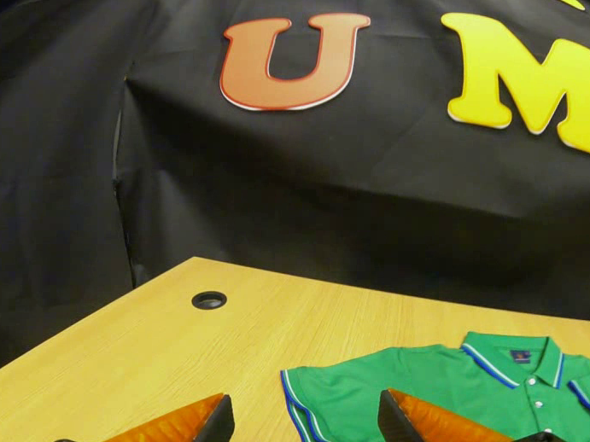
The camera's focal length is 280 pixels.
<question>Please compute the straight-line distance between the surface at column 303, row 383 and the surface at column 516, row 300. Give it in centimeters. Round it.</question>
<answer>45 cm</answer>
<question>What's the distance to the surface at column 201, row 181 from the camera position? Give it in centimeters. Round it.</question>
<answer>57 cm</answer>
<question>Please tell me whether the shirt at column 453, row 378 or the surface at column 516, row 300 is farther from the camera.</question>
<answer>the surface at column 516, row 300</answer>
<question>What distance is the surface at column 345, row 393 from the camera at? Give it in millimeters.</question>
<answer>208 mm</answer>
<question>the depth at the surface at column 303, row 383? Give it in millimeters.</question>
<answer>221 mm</answer>
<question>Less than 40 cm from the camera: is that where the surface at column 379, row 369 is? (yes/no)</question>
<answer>yes</answer>
